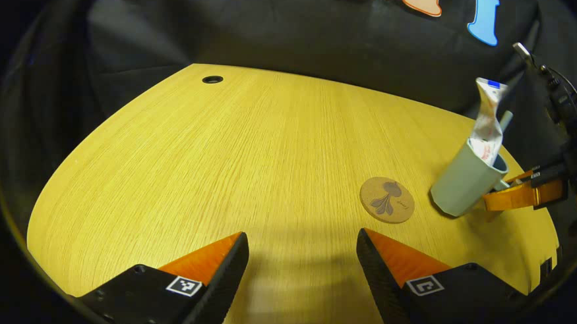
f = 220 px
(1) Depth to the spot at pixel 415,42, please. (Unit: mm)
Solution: It's about 436 mm away.
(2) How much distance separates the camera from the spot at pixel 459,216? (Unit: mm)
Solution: Estimated at 247 mm.
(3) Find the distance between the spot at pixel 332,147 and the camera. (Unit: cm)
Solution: Roughly 33.4 cm from the viewpoint.
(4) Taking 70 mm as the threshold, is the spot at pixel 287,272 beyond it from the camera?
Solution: Yes
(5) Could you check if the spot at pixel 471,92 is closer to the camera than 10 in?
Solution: No
